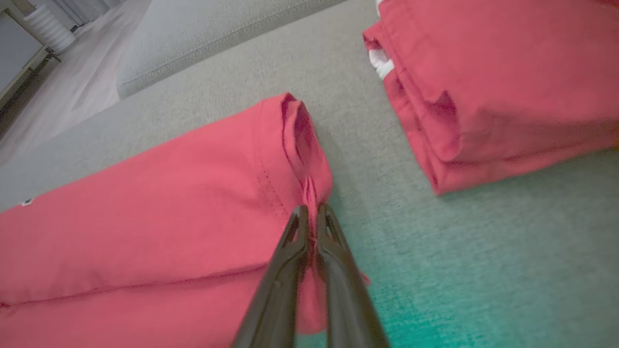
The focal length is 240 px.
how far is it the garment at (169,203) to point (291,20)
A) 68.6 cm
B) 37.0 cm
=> B
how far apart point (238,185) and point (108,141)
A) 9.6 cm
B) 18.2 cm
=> B
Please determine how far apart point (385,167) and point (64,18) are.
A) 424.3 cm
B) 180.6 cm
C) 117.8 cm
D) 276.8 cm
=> A
